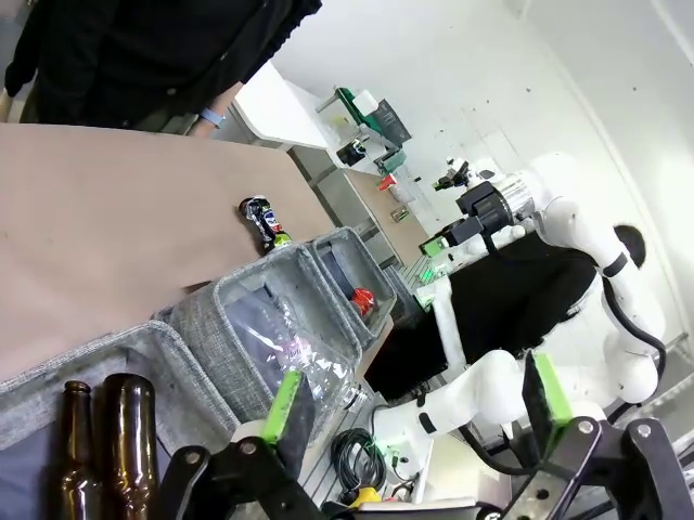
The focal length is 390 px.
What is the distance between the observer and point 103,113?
0.557 m

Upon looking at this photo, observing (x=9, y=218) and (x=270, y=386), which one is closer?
(x=9, y=218)

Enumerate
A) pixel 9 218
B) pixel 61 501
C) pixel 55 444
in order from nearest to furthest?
1. pixel 61 501
2. pixel 55 444
3. pixel 9 218

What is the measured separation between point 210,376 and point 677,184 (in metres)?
3.386

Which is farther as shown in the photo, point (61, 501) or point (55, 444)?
point (55, 444)

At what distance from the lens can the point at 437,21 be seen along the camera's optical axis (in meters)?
2.680

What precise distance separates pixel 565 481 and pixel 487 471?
1266 millimetres

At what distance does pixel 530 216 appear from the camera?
663 mm

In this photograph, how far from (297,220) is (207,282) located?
41.1 centimetres

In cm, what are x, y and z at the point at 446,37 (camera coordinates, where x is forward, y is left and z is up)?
(296.6, -86.5, 200.2)

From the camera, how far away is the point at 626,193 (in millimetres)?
2662

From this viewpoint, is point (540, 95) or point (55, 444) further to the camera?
point (540, 95)

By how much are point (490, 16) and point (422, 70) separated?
813 millimetres

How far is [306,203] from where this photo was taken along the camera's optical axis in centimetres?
103.5

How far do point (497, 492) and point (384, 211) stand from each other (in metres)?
1.419

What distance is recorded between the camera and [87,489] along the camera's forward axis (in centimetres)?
21.9

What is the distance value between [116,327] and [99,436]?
0.143 meters

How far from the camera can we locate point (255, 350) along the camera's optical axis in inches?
21.64

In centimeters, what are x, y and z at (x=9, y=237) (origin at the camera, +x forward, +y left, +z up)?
(30.0, 35.3, 2.9)

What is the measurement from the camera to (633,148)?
8.123ft

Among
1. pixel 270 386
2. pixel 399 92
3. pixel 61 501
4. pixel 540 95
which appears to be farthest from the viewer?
pixel 399 92

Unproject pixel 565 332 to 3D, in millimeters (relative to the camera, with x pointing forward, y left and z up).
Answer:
(3174, -1989, -603)

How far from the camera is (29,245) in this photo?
0.322m
